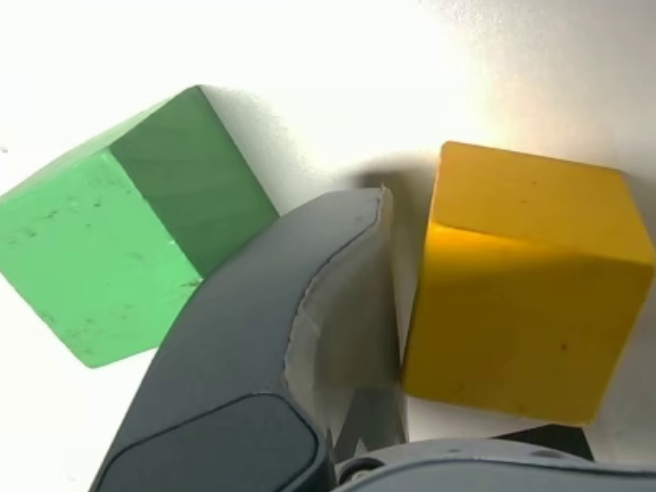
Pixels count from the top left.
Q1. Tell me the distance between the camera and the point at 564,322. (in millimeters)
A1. 106mm

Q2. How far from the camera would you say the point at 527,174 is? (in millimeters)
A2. 125mm

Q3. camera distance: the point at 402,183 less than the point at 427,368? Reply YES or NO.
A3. NO

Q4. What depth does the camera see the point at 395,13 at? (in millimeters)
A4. 126mm

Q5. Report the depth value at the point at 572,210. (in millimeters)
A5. 111mm

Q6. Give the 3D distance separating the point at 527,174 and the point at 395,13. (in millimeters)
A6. 43mm

